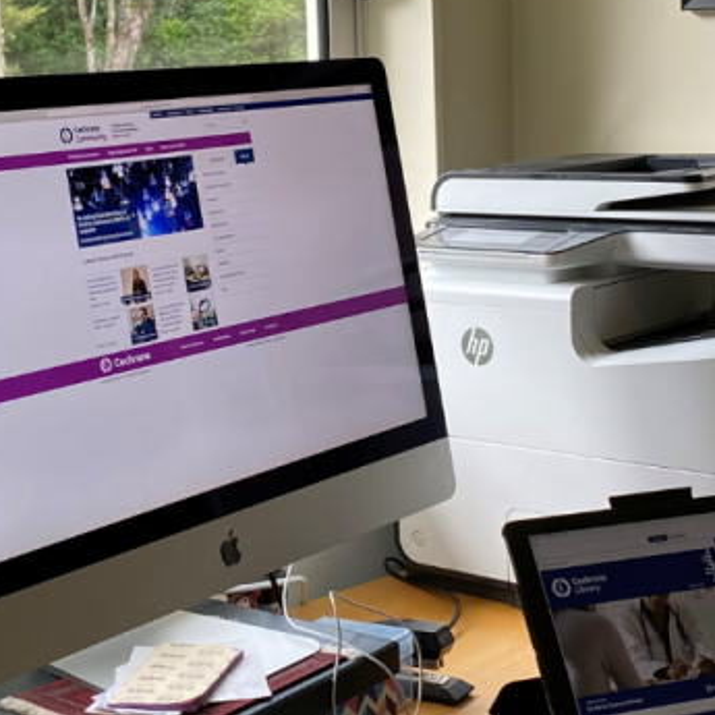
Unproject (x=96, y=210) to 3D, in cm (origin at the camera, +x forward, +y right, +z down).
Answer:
(114, -19, -11)

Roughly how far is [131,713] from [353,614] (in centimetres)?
47

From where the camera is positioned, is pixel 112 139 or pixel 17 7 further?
pixel 17 7

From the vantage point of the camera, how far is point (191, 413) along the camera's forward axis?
1205 millimetres

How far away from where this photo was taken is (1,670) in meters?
1.05

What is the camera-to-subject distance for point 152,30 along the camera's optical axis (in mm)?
1722

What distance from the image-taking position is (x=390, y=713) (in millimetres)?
1350

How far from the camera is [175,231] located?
120 centimetres

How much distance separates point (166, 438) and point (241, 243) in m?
0.17

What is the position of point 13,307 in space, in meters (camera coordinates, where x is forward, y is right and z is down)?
(1.08, -0.24, -0.03)

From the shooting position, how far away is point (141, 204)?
118 cm

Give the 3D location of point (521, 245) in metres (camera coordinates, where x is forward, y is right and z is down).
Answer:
(1.58, 0.16, -0.11)

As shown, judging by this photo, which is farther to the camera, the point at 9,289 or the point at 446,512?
the point at 446,512

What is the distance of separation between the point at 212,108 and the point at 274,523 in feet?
1.08

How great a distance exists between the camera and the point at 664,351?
1.52m

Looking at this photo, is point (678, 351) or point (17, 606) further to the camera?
point (678, 351)

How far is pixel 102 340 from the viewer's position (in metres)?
1.14

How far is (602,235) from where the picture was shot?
1595mm

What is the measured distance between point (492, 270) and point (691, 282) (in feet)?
0.81

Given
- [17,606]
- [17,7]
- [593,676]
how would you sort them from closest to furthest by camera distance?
[17,606]
[593,676]
[17,7]

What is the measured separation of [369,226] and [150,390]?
302 mm

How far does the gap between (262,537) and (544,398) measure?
0.42m

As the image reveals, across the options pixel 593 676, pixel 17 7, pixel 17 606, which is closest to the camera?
pixel 17 606
